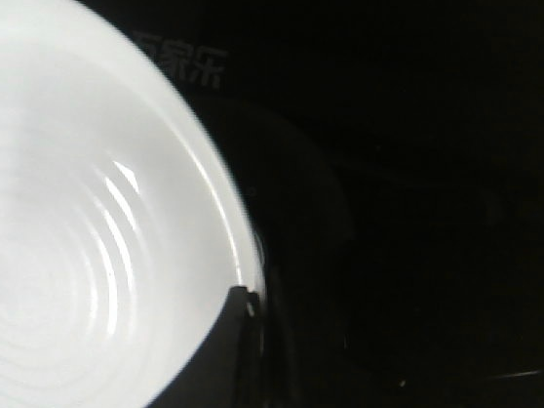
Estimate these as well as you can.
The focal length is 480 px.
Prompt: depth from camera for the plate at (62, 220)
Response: about 132 mm

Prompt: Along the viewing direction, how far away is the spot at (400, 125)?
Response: about 164 mm

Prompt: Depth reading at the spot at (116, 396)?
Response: about 134 mm

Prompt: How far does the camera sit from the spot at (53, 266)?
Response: about 134 mm

